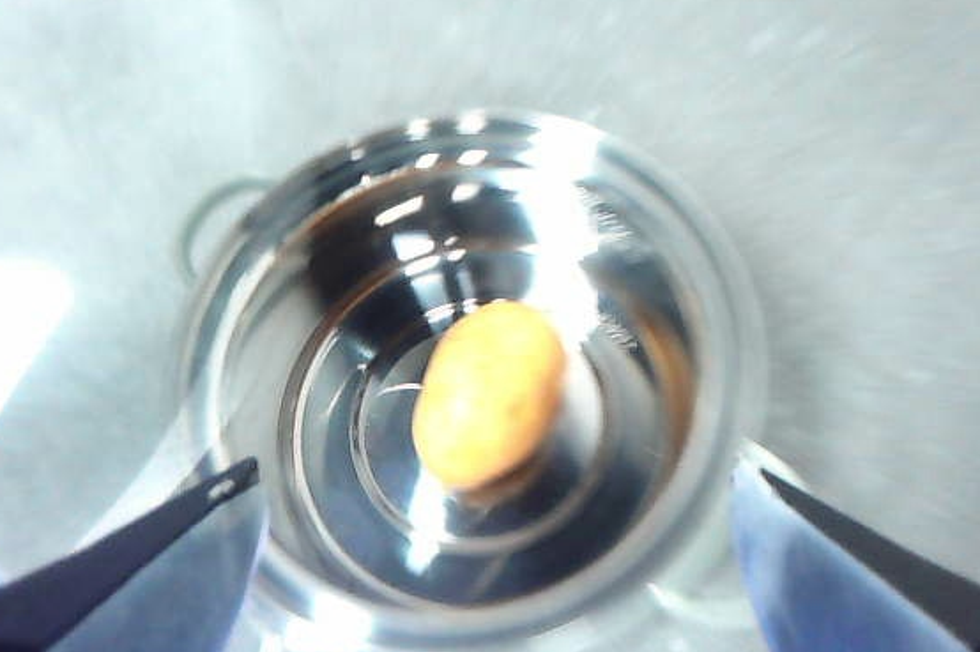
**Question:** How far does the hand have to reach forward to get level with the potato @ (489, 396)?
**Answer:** roughly 18.6 cm

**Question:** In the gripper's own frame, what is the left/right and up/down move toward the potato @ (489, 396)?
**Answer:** left 0.4 cm and down 7.7 cm

